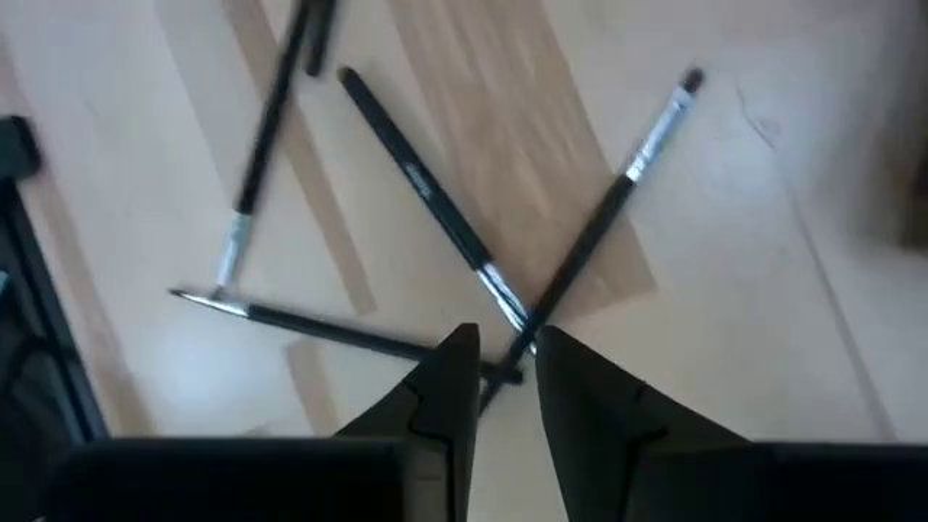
In the left-right direction, the brush at pixel 595,238 is displaced from the claw by 0.030 m to the right.
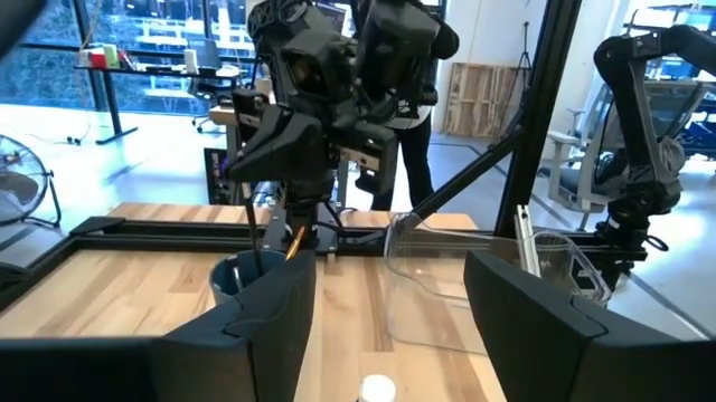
In the left-right direction, the cup at pixel 229,274 is displaced from the claw by 0.146 m to the left.
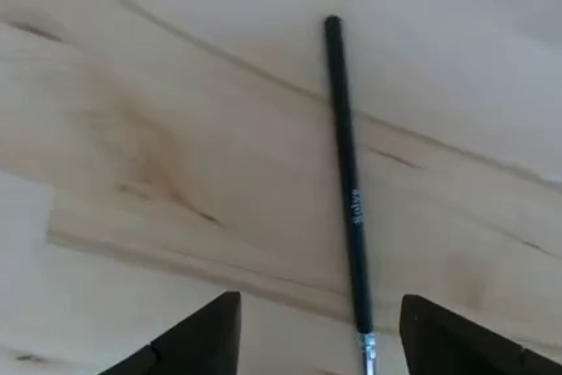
In the left-right direction, the thin dark paintbrush at pixel 350,197 is displaced from the claw by 0.012 m to the right.
